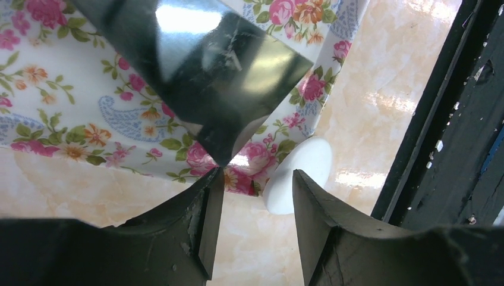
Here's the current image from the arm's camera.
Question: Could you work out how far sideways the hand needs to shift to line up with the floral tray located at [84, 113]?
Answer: left by 10.0 centimeters

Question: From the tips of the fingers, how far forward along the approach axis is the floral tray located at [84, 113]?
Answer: about 2.6 centimeters

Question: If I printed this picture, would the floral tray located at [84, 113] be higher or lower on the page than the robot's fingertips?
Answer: higher

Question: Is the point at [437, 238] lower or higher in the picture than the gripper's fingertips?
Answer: lower

